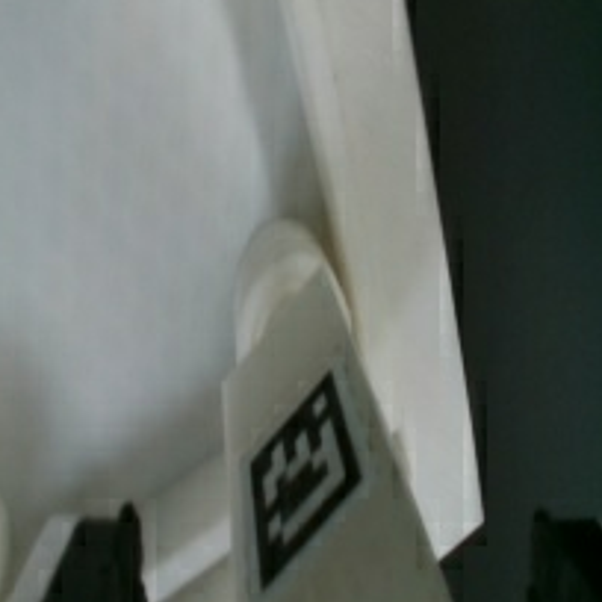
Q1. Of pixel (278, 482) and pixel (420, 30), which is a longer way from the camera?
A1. pixel (420, 30)

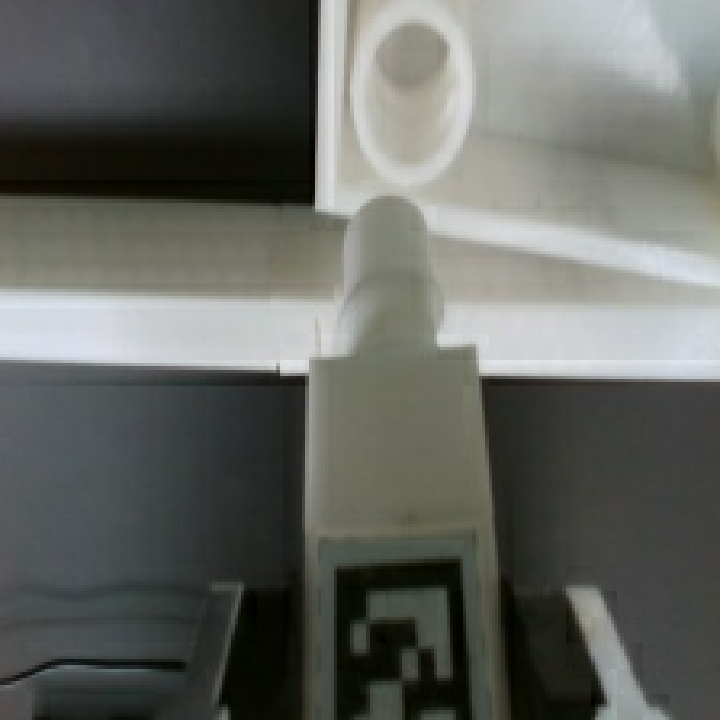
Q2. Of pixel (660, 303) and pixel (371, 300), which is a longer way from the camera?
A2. pixel (660, 303)

